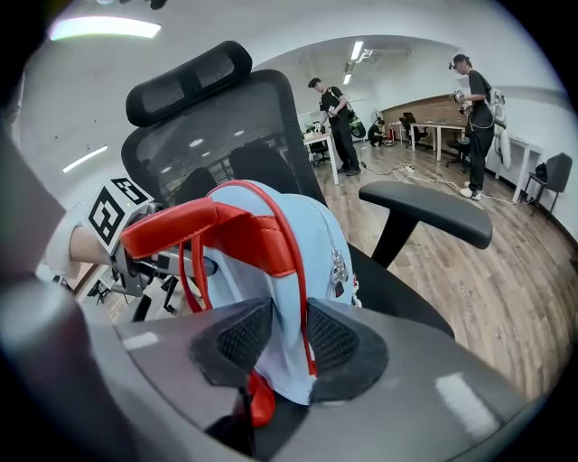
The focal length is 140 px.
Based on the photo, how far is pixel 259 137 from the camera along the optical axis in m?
0.307

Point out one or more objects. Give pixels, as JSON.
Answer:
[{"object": "bag", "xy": [312, 239]}, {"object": "red handle", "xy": [181, 226]}]

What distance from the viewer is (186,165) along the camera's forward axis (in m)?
0.295

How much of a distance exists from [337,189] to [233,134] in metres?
1.880

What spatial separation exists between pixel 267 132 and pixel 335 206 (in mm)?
1385

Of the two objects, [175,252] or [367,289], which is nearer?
[175,252]

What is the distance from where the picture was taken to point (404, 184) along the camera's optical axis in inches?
8.90

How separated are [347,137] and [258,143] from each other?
2436 millimetres

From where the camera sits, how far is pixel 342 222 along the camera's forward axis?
1.271 meters

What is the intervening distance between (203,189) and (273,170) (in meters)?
0.191

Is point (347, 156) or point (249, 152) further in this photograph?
point (347, 156)

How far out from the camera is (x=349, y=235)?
1.107 metres

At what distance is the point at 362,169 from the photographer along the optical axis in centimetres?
236.7

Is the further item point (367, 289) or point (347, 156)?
point (347, 156)

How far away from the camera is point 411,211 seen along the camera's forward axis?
0.175m

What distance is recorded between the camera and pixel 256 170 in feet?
1.078

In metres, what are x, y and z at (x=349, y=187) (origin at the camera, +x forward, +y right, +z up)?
(1.849, 0.904, 0.640)

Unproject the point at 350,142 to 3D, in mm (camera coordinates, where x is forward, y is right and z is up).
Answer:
(2019, 1096, 1556)
